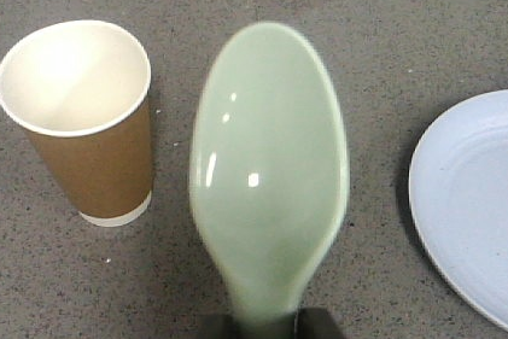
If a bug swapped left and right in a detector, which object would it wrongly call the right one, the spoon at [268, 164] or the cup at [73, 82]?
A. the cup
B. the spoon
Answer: A.
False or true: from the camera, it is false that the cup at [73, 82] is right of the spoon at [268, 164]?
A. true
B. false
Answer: A.
